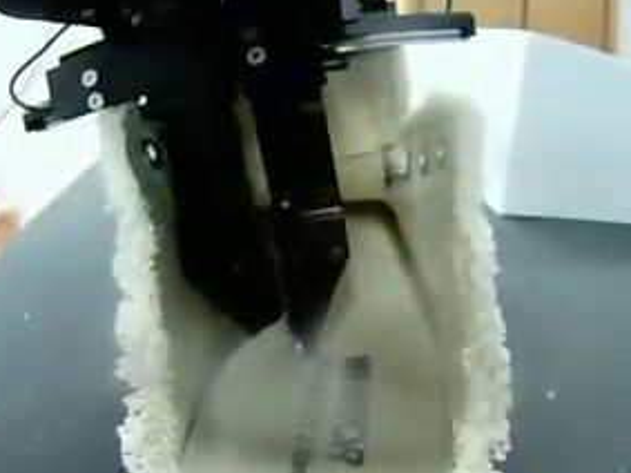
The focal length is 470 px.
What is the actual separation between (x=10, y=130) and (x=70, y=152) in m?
0.27

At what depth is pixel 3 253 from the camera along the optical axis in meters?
0.28

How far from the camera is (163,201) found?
0.418 feet

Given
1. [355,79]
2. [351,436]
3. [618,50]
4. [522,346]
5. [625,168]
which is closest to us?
[351,436]

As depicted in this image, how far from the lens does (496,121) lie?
34.1 cm

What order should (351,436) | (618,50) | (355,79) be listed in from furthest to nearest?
(618,50), (355,79), (351,436)

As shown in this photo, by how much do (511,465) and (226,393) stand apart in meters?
0.09

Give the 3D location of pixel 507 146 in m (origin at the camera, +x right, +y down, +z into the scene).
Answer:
(0.141, -0.072, 0.328)

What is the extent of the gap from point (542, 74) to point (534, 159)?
0.07 m

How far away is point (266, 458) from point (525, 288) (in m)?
0.19

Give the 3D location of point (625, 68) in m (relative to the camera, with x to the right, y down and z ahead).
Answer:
(0.239, -0.146, 0.298)

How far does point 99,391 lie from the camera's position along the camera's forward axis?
0.511 feet

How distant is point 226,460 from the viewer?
0.10 m

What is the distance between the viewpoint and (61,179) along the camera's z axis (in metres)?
1.52

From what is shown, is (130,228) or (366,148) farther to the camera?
(366,148)

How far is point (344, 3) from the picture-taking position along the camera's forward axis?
11.8cm

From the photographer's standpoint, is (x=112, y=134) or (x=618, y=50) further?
(x=618, y=50)

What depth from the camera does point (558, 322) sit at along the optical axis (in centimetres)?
20.7

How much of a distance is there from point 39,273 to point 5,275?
26mm

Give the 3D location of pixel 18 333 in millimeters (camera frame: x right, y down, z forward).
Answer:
(-141, 40, 188)

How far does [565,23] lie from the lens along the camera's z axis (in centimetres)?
130.2

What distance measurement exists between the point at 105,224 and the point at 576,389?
304 mm

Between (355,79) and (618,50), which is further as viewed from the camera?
(618,50)
